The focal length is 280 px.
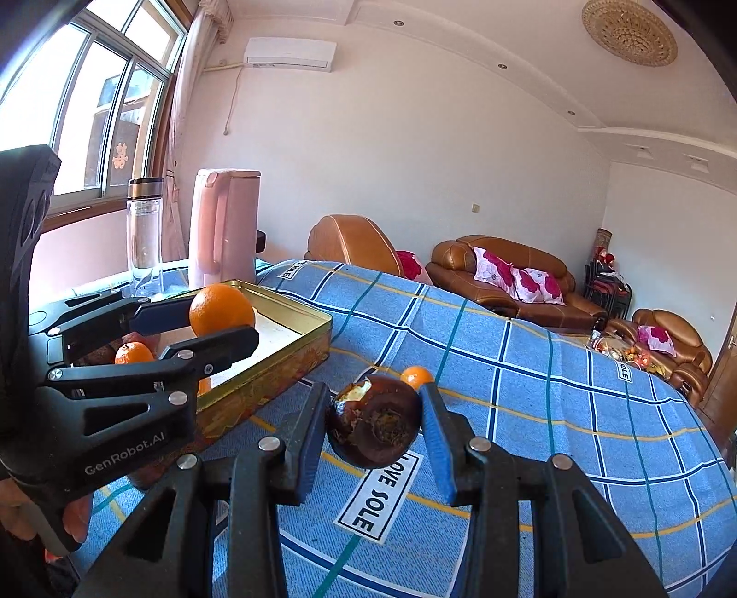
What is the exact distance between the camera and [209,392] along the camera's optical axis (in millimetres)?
182

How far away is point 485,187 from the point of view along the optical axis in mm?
2590

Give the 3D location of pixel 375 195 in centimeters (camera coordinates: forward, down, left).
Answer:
(241.9, -110.7, -3.5)

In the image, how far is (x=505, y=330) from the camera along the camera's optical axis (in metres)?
0.39

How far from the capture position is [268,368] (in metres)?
0.24

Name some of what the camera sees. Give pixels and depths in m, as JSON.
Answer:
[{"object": "tray", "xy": [295, 313], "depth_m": 0.373}]

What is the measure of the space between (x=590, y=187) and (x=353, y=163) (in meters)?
3.39

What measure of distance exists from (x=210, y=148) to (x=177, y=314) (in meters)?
2.61

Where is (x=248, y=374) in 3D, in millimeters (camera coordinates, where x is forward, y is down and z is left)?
(220, 49, 104)

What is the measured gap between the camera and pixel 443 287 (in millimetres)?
2346

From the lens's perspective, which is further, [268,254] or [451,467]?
[268,254]

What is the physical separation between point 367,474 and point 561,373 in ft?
1.01

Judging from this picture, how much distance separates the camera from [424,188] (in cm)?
247.9

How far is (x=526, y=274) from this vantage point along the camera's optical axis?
2.45m

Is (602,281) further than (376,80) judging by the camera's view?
Yes

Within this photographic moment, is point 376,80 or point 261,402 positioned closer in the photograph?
point 261,402

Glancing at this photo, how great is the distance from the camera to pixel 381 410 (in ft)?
0.34

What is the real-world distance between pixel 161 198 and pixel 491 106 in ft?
10.54
